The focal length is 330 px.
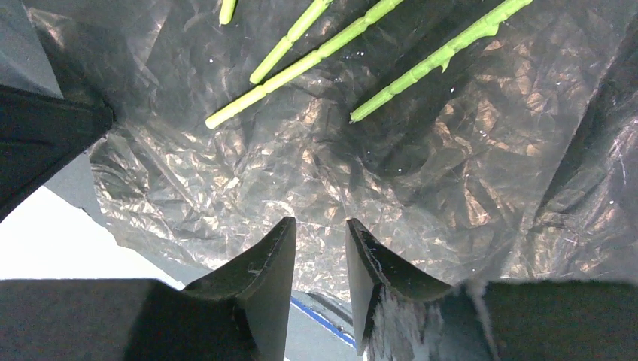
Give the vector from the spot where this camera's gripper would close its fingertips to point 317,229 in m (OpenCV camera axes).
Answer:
(-0.001, 0.009, 0.036)

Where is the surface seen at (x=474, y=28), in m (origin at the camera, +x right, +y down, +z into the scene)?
(0.057, -0.057, 0.120)

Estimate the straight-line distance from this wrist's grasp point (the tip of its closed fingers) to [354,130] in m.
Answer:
0.046

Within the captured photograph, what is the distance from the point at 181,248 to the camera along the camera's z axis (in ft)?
0.729

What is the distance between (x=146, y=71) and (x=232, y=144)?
2.22 inches

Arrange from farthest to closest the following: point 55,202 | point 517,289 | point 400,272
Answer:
point 55,202 → point 400,272 → point 517,289

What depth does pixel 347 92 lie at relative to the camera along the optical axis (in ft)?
0.479

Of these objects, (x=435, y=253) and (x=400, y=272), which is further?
(x=435, y=253)

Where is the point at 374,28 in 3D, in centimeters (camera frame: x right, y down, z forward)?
(2.2, -6.2, 13.1)

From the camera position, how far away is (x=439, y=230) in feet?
0.546

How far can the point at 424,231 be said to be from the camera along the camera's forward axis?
169mm

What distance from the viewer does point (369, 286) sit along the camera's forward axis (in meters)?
0.079

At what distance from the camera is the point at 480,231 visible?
6.34 inches

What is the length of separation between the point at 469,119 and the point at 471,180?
0.029m

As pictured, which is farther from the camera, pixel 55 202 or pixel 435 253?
pixel 55 202

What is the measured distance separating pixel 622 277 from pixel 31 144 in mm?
285

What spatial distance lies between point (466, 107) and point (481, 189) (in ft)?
0.132

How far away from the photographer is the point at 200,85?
0.534ft

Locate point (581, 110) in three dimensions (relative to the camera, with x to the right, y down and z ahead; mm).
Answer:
(103, -28, 126)

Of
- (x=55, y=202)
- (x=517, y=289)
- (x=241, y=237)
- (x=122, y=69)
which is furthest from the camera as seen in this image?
(x=55, y=202)

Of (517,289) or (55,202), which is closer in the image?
(517,289)

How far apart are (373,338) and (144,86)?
167mm

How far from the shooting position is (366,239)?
0.112 metres

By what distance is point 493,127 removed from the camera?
0.449 ft

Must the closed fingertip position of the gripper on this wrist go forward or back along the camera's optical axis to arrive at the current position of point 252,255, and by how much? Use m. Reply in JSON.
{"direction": "back", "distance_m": 0.052}

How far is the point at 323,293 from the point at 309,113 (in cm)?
11.8

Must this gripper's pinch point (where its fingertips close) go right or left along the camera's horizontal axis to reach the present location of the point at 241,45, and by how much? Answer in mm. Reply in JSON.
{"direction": "left", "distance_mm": 35}
